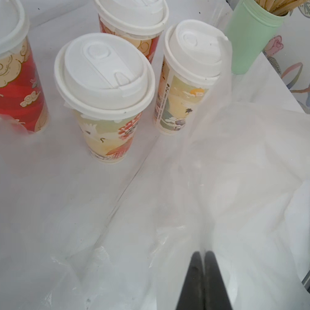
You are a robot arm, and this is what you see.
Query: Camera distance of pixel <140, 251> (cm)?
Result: about 31.9 cm
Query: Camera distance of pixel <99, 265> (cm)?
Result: about 30.7 cm
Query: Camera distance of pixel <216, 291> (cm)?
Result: about 6.9 cm
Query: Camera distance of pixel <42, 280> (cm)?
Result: about 29.4 cm
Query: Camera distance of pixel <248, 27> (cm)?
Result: about 38.4 cm
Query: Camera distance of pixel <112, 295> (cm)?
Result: about 29.6 cm
